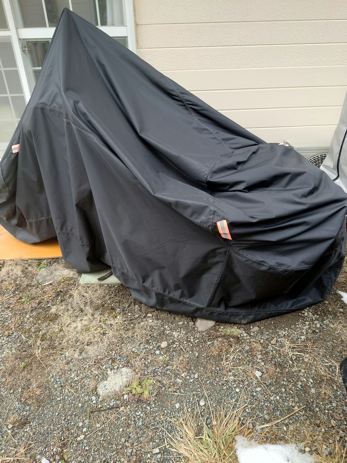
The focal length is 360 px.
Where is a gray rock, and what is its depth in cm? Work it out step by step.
Pixel: (56, 272)
Endpoints: (35, 277), (76, 270)
Span in the image = √((76 - 35)² + (277 - 270)²) = 42 px
Actual span ≈ 22.0 cm
Depth = focal length × actual span / span in the image = 360 × 22.0 / 42 = 188.6 cm
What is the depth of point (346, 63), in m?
2.49
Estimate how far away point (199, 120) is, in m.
1.77
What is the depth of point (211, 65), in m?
2.41
